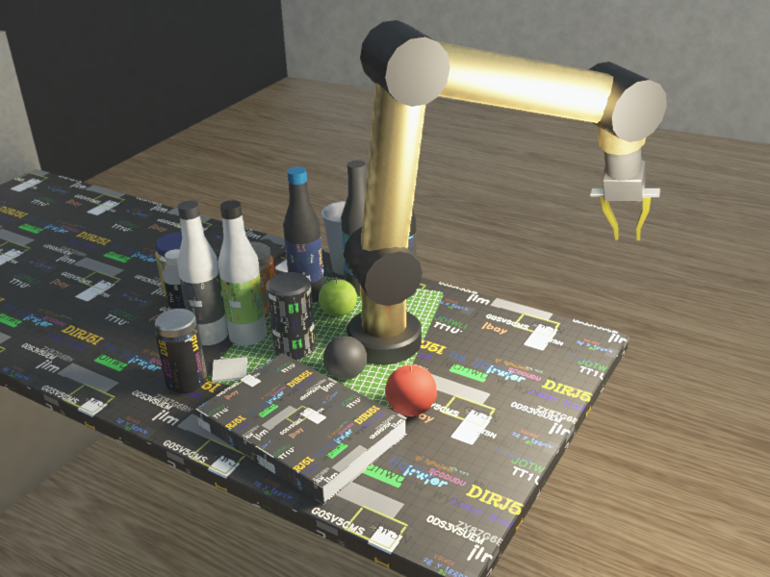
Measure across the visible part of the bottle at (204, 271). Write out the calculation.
Physical size ≈ 5.8 cm
Endpoints: (179, 276), (218, 269)
Apparent size = √((218 − 179)² + (276 − 269)²) = 40 px
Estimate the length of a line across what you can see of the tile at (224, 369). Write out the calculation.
Physical size ≈ 4.9 cm
Endpoints: (213, 371), (245, 368)
Apparent size = √((245 − 213)² + (371 − 368)²) = 32 px
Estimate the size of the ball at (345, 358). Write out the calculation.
Physical size ≈ 6.1 cm
Endpoints: (323, 358), (366, 358)
Apparent size = 366 − 323 = 43 px
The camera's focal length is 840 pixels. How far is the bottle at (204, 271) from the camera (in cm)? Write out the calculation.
Distance from the camera = focal length × physical size / apparent size = 840 × 5.8 / 40 = 121.8 cm
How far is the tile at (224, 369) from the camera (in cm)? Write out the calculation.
Distance from the camera = focal length × physical size / apparent size = 840 × 4.9 / 32 = 128.6 cm
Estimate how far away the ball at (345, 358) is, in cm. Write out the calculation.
Distance from the camera = focal length × physical size / apparent size = 840 × 6.1 / 43 = 119.2 cm
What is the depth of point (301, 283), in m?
1.242
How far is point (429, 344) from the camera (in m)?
1.310
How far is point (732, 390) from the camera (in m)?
2.467
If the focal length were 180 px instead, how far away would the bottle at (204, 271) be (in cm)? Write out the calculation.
Distance from the camera = focal length × physical size / apparent size = 180 × 5.8 / 40 = 26.1 cm
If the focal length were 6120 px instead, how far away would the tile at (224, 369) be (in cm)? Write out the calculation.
Distance from the camera = focal length × physical size / apparent size = 6120 × 4.9 / 32 = 937.1 cm
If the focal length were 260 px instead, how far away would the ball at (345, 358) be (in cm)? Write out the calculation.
Distance from the camera = focal length × physical size / apparent size = 260 × 6.1 / 43 = 36.9 cm
